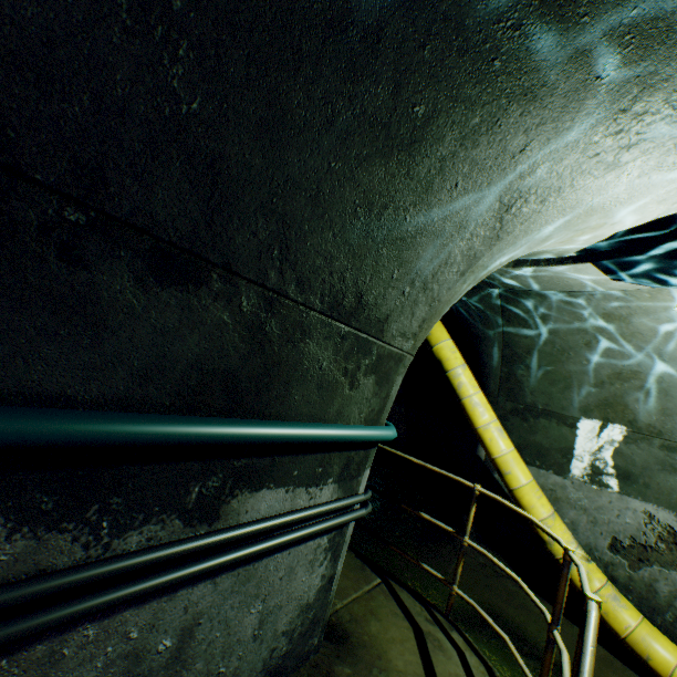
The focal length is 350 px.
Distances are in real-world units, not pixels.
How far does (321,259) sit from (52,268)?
98cm

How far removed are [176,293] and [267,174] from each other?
53 cm

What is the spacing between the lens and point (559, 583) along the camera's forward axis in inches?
94.4

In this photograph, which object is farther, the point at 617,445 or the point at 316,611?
the point at 617,445

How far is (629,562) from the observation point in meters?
4.92

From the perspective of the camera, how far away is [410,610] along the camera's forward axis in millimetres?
3371

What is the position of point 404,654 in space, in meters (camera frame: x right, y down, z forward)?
(0.51, 2.45, 2.80)

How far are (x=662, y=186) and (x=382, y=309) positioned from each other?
2.09 m

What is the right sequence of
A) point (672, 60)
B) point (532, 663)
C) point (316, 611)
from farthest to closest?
1. point (532, 663)
2. point (316, 611)
3. point (672, 60)

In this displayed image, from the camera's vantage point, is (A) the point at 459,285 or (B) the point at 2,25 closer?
(B) the point at 2,25

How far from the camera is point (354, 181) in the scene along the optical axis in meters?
1.48

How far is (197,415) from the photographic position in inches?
56.2

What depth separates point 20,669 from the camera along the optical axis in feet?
3.70

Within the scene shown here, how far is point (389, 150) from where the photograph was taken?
1.48m

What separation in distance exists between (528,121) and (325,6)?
1.14 m

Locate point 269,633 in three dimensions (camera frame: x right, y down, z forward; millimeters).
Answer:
(-403, 1715, 2090)

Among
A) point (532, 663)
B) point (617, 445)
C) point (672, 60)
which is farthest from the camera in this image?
point (617, 445)

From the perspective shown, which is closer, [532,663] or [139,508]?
[139,508]

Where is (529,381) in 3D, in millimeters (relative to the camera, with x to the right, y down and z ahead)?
(3290, 728, 6129)

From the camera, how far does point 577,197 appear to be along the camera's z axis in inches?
90.4

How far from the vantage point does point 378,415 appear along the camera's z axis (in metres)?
2.60

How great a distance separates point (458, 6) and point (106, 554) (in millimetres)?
2242

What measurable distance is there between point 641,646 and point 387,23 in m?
6.55
